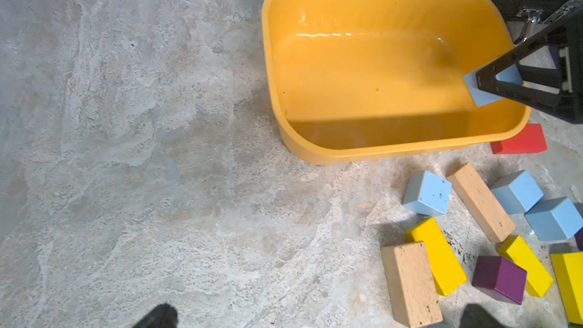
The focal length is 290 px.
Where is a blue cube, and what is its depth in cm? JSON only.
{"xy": [516, 190], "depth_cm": 28.0}
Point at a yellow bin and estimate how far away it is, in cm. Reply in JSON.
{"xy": [374, 45], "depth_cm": 32.6}
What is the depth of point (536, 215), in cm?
29.5
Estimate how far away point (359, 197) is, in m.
0.278
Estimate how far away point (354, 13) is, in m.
0.300
